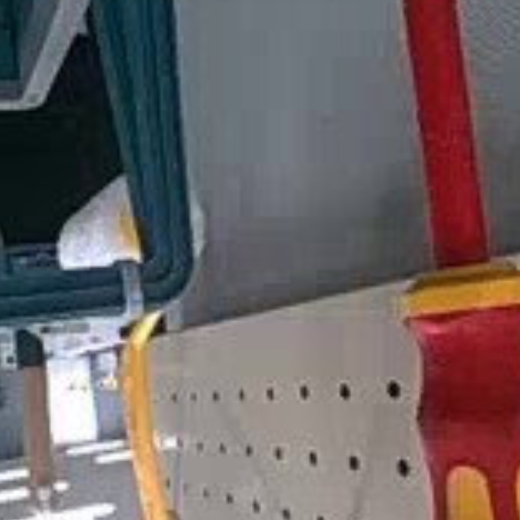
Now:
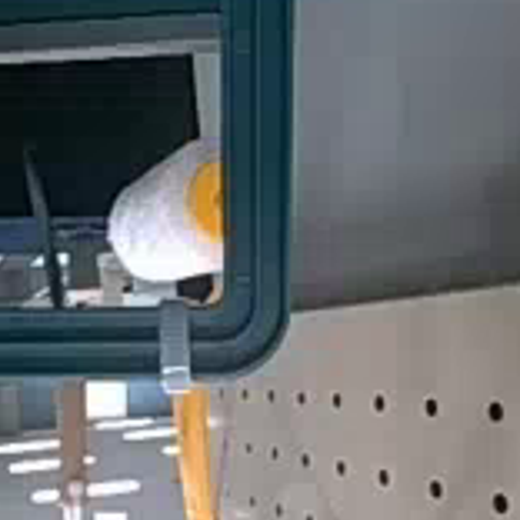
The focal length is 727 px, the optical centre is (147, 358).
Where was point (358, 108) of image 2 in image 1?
[273, 134]
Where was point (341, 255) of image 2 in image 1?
[269, 265]
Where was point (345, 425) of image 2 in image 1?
[278, 414]
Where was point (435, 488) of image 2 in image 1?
[353, 462]
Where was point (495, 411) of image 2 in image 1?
[392, 389]
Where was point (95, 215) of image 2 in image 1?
[45, 242]
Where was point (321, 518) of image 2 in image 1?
[265, 501]
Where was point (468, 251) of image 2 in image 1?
[370, 255]
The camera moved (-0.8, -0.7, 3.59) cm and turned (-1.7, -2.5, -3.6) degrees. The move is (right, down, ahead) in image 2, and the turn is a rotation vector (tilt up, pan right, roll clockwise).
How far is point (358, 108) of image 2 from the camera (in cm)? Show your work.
Match in image 1: (273, 134)
Lens distortion: small
With the camera's turn undone = (273, 134) rotated by (1.7, 2.5, 3.6) degrees = (322, 118)
Parallax in x = 322 - 358 = -36 px
Pixels from centre = 322 - 147 = 175 px
Depth = (focal length × move right - pixels from centre × move ahead) / parallax = (727 × (-0.8) - 175 × 3.59) / (-36) = (-581.6 - 628.25) / (-36) = -1209.85 / (-36) = 33.6 cm
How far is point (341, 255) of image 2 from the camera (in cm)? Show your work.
Match in image 1: (269, 265)
Lens distortion: small
With the camera's turn undone = (269, 265) rotated by (1.7, 2.5, 3.6) degrees = (309, 251)
Parallax in x = 309 - 341 = -32 px
Pixels from centre = 309 - 147 = 162 px
Depth = (focal length × move right - pixels from centre × move ahead) / parallax = (727 × (-0.8) - 162 × 3.59) / (-32) = (-581.6 - 581.58) / (-32) = -1163.18 / (-32) = 36.3 cm
